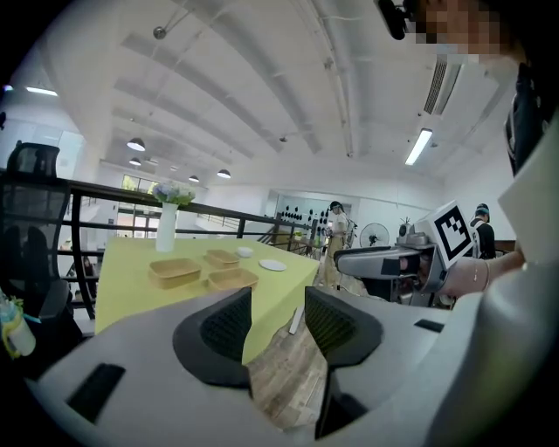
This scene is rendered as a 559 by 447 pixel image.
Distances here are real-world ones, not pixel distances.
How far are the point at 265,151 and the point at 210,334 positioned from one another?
220.84 inches

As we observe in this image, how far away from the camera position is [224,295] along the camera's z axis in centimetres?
8.9

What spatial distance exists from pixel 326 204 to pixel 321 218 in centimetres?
63.7

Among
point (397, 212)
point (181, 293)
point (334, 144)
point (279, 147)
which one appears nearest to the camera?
point (181, 293)

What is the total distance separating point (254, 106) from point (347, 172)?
324.9 centimetres

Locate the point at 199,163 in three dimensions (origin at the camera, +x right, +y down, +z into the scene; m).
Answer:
(-4.140, -3.013, 5.775)

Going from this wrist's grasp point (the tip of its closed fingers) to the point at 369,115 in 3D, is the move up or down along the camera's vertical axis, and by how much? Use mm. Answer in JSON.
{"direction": "up", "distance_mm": 2323}

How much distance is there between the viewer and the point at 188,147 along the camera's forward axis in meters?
4.45

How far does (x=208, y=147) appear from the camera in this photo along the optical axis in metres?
4.75

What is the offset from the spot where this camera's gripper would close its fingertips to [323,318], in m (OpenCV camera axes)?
(0.022, 0.014, -0.031)

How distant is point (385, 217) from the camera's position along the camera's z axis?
10.135 ft

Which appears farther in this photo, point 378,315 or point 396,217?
point 396,217

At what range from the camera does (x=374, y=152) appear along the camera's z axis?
10.273 feet

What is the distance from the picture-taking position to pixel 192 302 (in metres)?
0.07

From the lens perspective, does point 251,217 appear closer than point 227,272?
No

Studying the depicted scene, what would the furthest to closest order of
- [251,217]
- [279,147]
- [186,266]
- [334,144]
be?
[279,147] → [334,144] → [251,217] → [186,266]

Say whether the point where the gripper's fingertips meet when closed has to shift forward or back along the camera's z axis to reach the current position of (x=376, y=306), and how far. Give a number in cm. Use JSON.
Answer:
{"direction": "back", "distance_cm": 5.0}

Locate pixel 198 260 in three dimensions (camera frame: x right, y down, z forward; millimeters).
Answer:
(-387, 180, 551)

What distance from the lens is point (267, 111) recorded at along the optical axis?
2.80 metres

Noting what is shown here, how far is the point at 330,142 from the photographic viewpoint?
136.85 inches

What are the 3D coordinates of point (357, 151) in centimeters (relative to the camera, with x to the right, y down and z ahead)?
(228.6, -212.1, 331.6)

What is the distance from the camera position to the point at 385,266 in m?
0.13

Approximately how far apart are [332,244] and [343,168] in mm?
2830

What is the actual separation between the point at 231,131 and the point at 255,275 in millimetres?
4922

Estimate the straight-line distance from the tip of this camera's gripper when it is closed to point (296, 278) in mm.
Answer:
582

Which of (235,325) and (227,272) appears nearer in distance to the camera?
(235,325)

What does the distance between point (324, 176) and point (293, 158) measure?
4.644 feet
